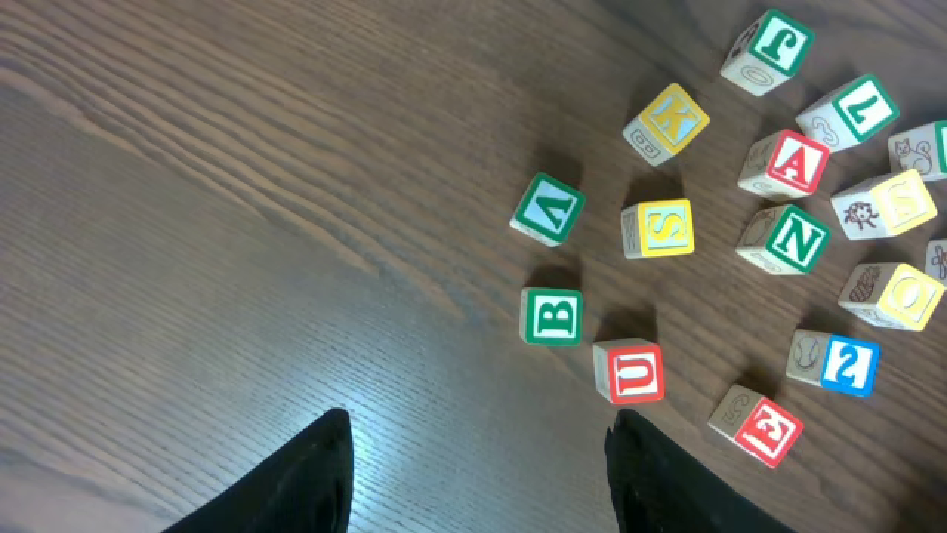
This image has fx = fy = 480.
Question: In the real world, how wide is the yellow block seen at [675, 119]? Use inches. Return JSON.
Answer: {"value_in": 1.2}

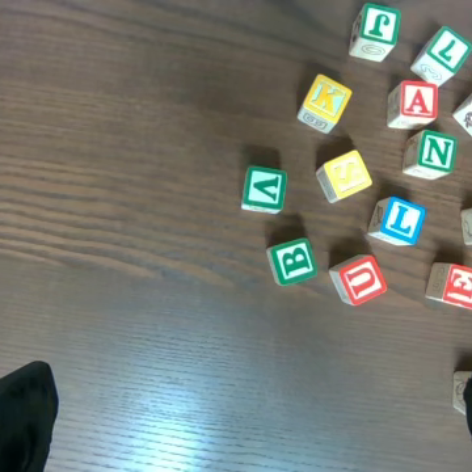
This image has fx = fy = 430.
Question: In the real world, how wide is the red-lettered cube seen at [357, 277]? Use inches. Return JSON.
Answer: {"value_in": 1.4}

